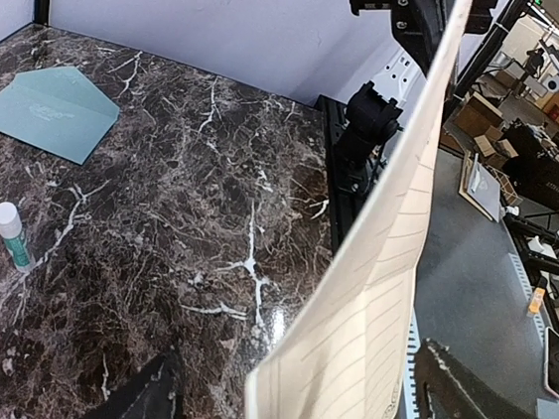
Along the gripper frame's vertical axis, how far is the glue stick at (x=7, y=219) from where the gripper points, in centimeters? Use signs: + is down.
2.8
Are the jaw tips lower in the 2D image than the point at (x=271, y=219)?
yes
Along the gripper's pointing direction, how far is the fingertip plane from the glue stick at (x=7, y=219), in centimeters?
11.8
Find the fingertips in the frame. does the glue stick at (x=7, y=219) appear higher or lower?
higher
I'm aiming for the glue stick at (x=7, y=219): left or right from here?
left
